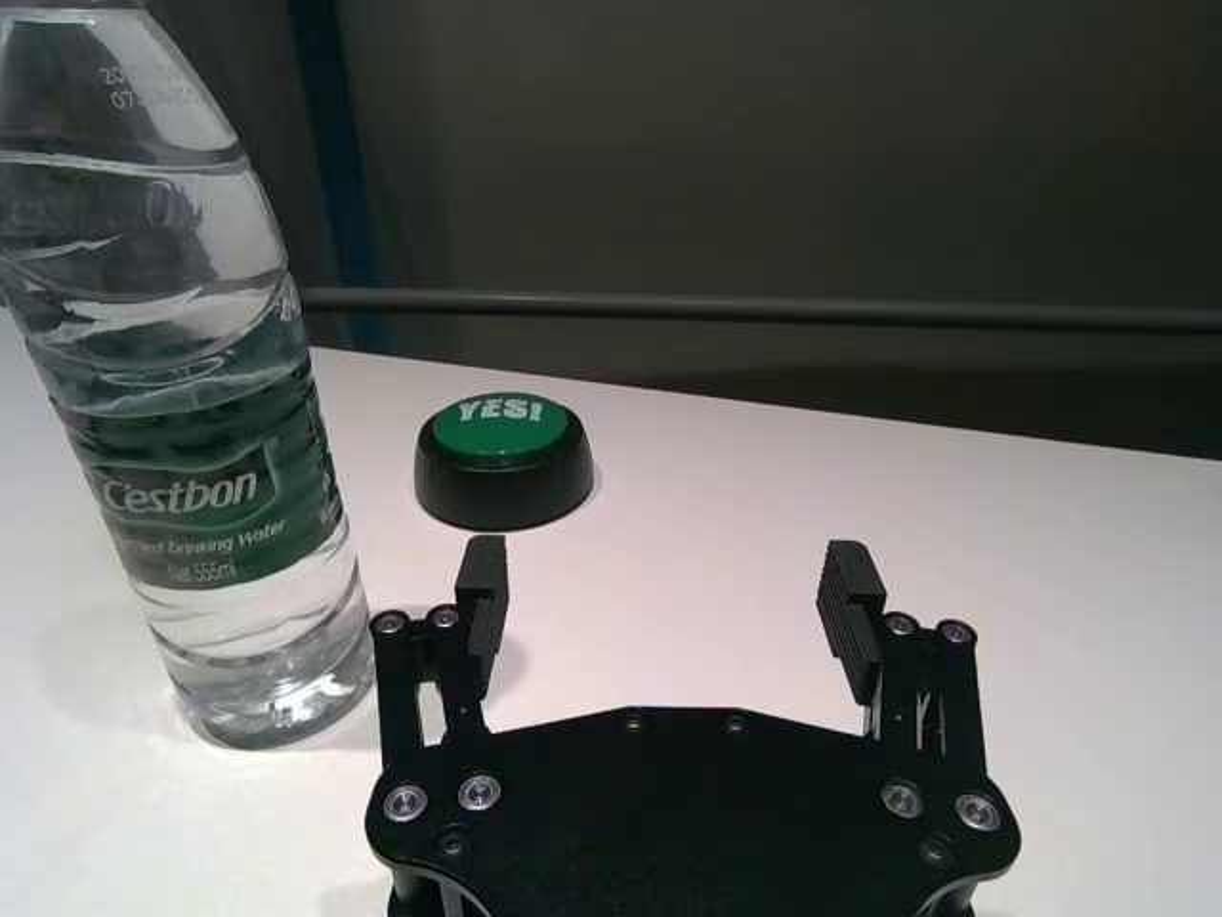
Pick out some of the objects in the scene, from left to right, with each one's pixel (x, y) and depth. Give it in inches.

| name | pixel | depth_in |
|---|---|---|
| clear plastic water bottle | [146, 279] | 6.6 |
| green push button | [497, 430] | 13.7 |

